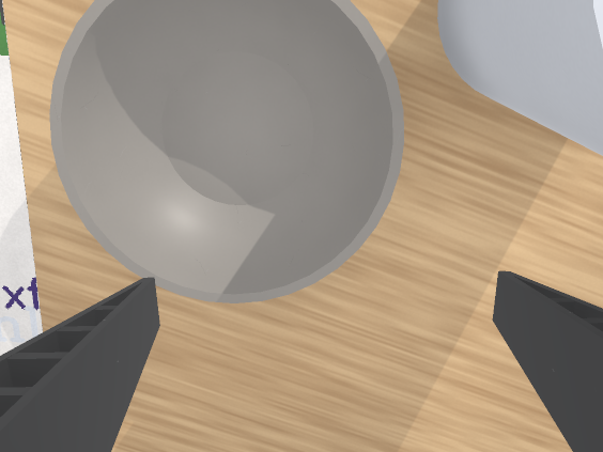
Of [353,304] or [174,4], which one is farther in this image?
[353,304]

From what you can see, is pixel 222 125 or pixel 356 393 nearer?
pixel 222 125

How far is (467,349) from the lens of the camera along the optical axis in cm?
18.3

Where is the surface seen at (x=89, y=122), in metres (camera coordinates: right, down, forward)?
(-0.060, -0.030, 0.134)

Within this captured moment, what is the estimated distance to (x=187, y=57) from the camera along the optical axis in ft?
0.473

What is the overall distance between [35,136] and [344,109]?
0.102m

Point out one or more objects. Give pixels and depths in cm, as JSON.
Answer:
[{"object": "bowl", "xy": [227, 127], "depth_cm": 15.2}]

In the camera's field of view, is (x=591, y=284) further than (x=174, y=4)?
Yes

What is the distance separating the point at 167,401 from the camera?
0.617ft

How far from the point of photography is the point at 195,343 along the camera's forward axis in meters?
0.181

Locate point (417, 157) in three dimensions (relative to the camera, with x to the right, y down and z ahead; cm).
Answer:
(3.9, -2.3, 16.1)

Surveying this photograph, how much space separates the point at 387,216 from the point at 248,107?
60 mm

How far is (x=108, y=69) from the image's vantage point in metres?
0.133

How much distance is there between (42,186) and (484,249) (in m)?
0.155

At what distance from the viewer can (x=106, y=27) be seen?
0.122m

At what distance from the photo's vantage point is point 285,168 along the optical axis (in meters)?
0.157

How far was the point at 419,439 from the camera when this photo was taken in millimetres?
196
